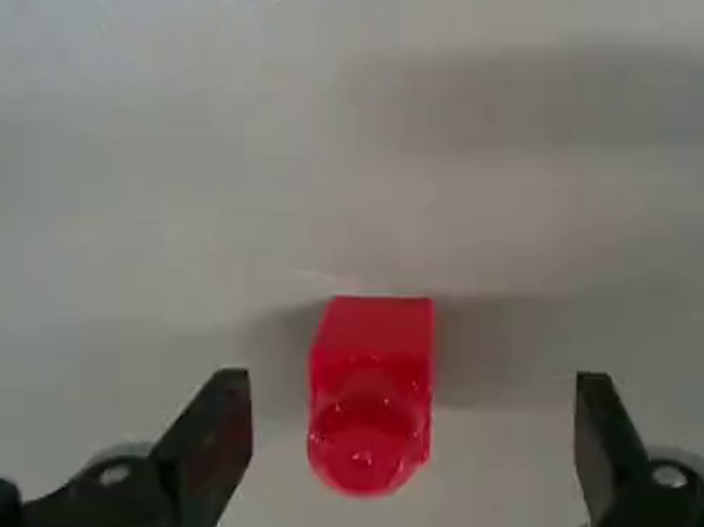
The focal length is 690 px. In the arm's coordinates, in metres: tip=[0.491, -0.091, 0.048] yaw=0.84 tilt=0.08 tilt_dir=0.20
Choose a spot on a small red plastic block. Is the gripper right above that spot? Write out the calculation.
Small red plastic block: at (372, 351)
Going straight down, the gripper lands at: (416, 372)
Gap right in the picture: about -0.011 m
Gap up in the picture: about 0.005 m
Picture right, in the arm's axes = (cos(yaw), sin(yaw)) = (cos(0.84), sin(0.84)) = (0.667, 0.745)
Picture up, in the arm's axes = (-sin(yaw), cos(yaw)) = (-0.745, 0.667)
Move = gap right * picture right + gap up * picture up = -0.011 * (0.667, 0.745) + 0.005 * (-0.745, 0.667) = (-0.011, -0.005) m
New position = tip + move = (0.491, -0.091) + (-0.011, -0.005) = (0.480, -0.096) m
Length of the move = sqrt((-0.011)^2 + (-0.005)^2) = 0.012 m
Lined up (within 0.02 m)? 0.012 < 0.02, so yes
